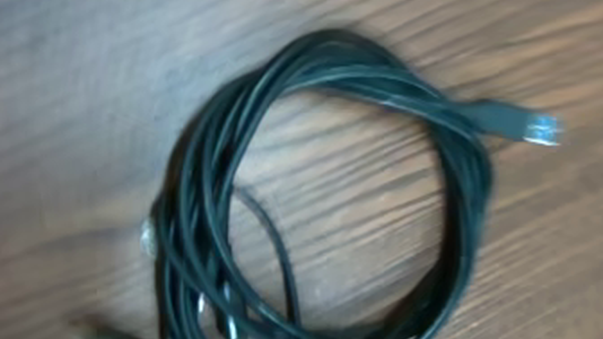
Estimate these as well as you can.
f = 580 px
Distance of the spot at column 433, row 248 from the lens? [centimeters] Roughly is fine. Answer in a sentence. The spot at column 433, row 248 appears at a camera distance of 26 centimeters.
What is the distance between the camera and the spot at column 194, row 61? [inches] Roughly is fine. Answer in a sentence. The spot at column 194, row 61 sits 9 inches from the camera.
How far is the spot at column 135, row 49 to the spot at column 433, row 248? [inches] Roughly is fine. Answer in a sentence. The distance of the spot at column 135, row 49 from the spot at column 433, row 248 is about 6 inches.
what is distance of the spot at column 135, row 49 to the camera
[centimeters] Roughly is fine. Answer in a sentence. The spot at column 135, row 49 has a depth from the camera of 22 centimeters.
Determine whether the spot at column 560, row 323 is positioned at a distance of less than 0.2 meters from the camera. No.
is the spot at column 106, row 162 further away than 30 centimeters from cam No.
